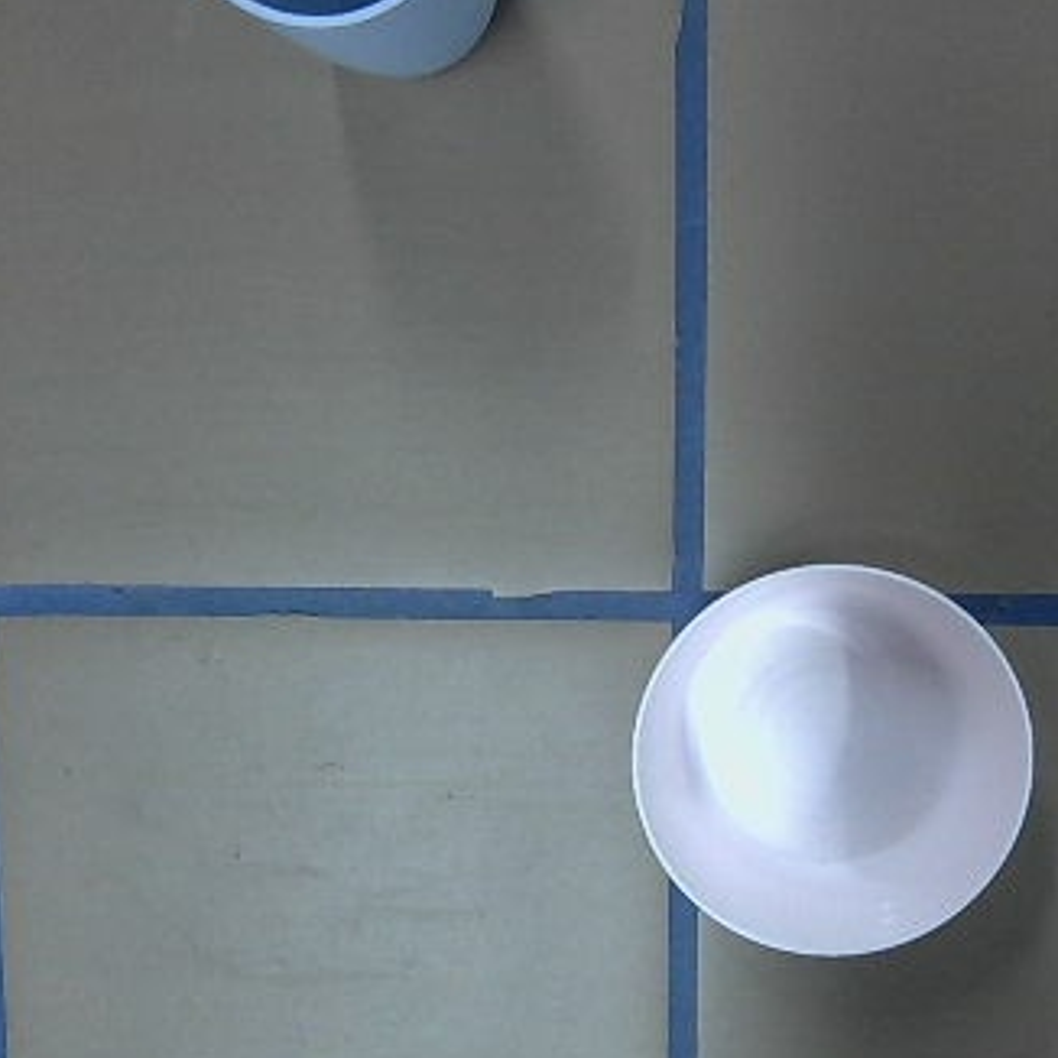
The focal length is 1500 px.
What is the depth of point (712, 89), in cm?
46.5
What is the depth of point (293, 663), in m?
0.50
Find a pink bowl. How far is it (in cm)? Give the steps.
Location: (835, 761)
Edges: (634, 761), (1033, 761)
Span in pixels = 1033 - 634 = 399 px
True span ≈ 12.2 cm
Distance = focal length × true span / span in pixels = 1500 × 12.2 / 399 = 45.9 cm
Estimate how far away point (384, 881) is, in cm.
50.6
